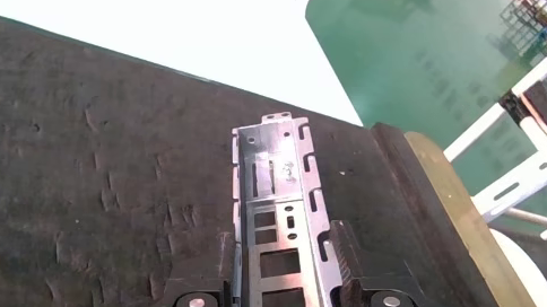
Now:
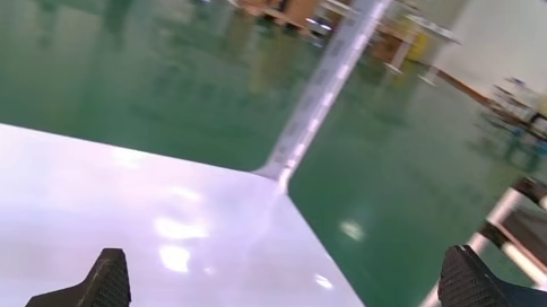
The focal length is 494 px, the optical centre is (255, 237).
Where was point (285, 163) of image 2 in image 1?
out of view
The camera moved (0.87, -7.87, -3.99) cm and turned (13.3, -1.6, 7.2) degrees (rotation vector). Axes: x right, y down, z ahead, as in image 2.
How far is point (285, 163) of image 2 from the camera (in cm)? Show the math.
Match in image 1: out of view, so can't triangulate
Depth by eye ~ 80.0 cm
